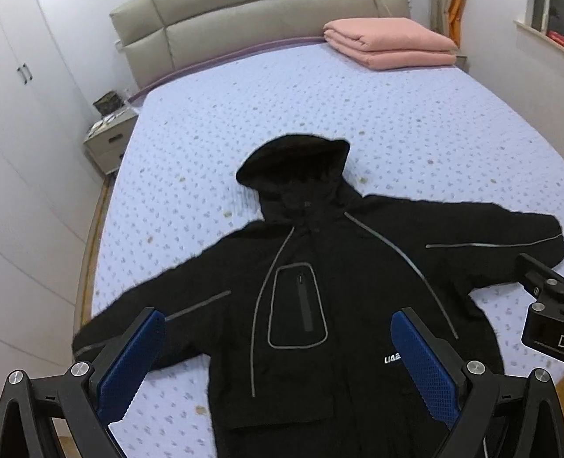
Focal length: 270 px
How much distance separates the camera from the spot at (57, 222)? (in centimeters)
110.5
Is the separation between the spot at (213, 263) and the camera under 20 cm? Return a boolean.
False
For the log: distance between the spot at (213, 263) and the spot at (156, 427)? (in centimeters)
31.4
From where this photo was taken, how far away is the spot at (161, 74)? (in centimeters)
121.6
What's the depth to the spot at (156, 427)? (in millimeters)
303
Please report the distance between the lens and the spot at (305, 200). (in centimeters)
56.3
